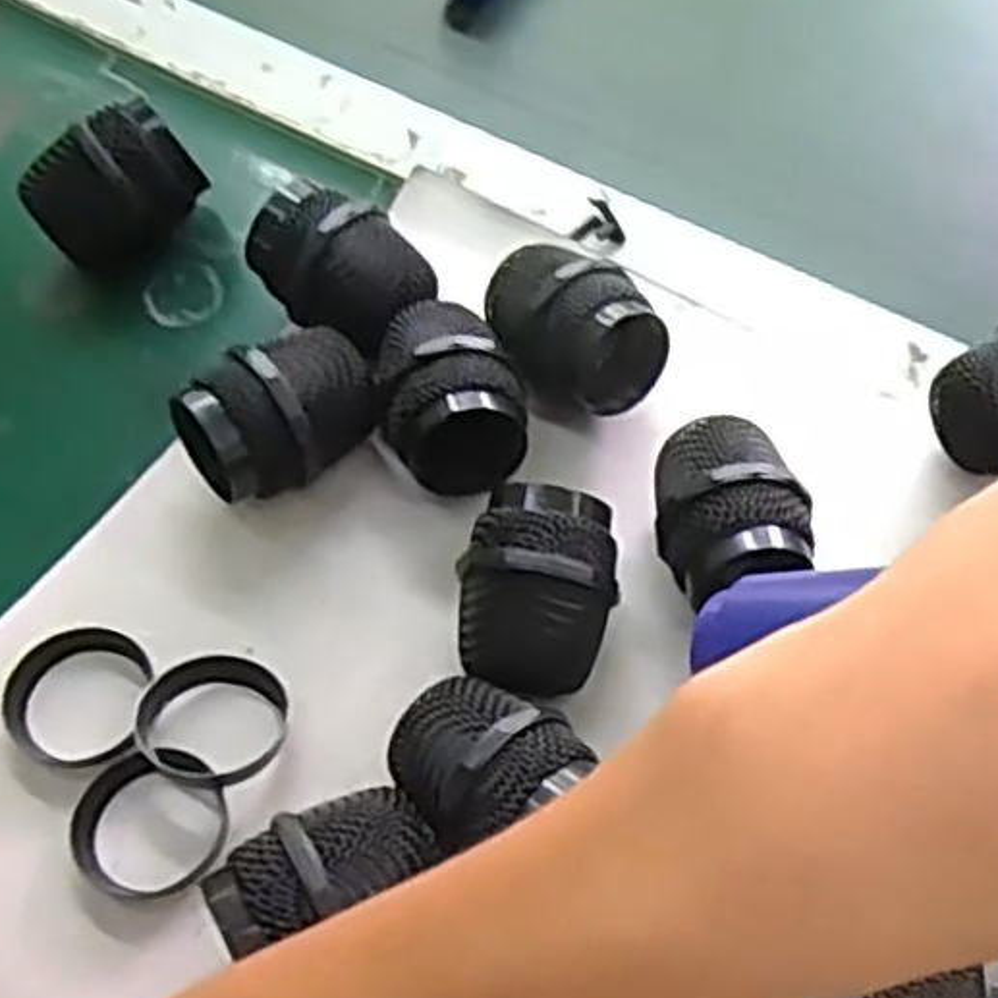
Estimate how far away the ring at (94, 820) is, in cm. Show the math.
Edge pixels: (69, 827), (229, 827)
Physical span ≈ 4.7 cm
Span in the image = 229 − 69 = 160 px
Focal length ≈ 1220 px
Depth = focal length × physical span ÷ span in the image = 1220 × 4.7 ÷ 160 = 35.8 cm
